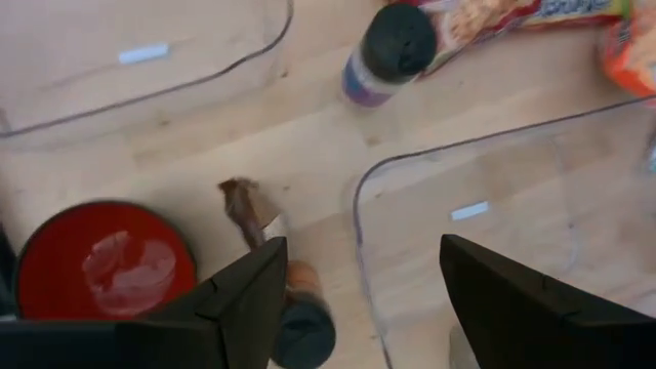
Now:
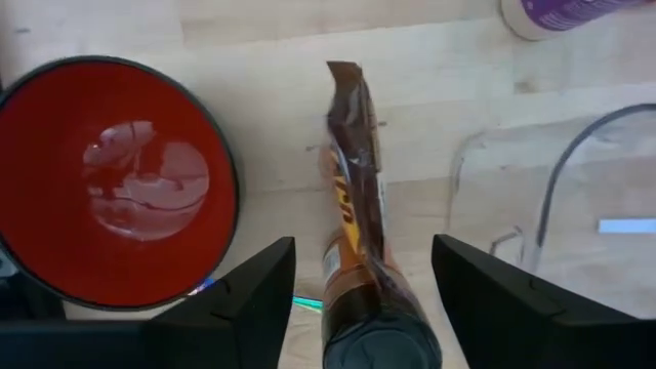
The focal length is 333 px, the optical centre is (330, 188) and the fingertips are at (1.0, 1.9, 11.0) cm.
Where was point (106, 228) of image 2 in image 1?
[108, 313]
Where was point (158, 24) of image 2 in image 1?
[118, 161]
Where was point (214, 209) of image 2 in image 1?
[181, 277]
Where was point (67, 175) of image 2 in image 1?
[73, 282]
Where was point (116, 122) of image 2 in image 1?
[101, 237]
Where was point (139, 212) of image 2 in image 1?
[130, 294]
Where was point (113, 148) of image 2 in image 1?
[101, 255]
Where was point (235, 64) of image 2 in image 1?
[177, 174]
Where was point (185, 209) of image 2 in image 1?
[161, 282]
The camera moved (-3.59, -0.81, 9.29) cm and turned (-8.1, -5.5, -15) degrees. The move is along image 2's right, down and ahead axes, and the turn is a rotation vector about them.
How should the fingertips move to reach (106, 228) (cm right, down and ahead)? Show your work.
In image 1: (108, 313)
Lens distortion: small
Corrected for the turn = (108, 313) rotated by (8.1, 5.5, 15) degrees = (140, 205)
Disparity in x = 140 - 106 = 34 px
Pixels from centre = 140 - 330 = -190 px
Depth = (focal length · move right - pixels from centre · move ahead) / disparity = (333 · (-3.59) - (-190) · 9.29) / 34 = (-1195.47 - (-1765.1)) / 34 = 569.63 / 34 = 16.8 cm
Right of the camera ≈ -11.5 cm
Down from the camera ≈ 2.0 cm
From the fingertips = (right, down, depth) - fingertips = (-11.5, 2.0, 16.8) - (1.0, 1.9, 11.0) = (-12.5, 0.1, 5.8) cm
If I closed now, would that point be between the fingertips? no
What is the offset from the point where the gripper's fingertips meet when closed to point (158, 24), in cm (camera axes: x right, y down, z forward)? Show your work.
In image 1: (118, 161)
Lens distortion: small
Corrected for the turn = (118, 161) rotated by (8.1, 5.5, 15) degrees = (174, 67)
Disparity in y = 67 - 24 = 43 px
Pixels from centre = 67 - 188 = -121 px
Depth = (focal length · move down - pixels from centre · move ahead) / disparity = (333 · (-0.81) - (-121) · 9.29) / 43 = (-269.73 - (-1124.09)) / 43 = 854.36 / 43 = 19.9 cm
Right of the camera ≈ -10.5 cm
Down from the camera ≈ -9.9 cm
From the fingertips = (right, down, depth) - fingertips = (-10.5, -9.9, 19.9) - (1.0, 1.9, 11.0) = (-11.5, -11.8, 8.9) cm
If I closed now, would that point be between the fingertips? no
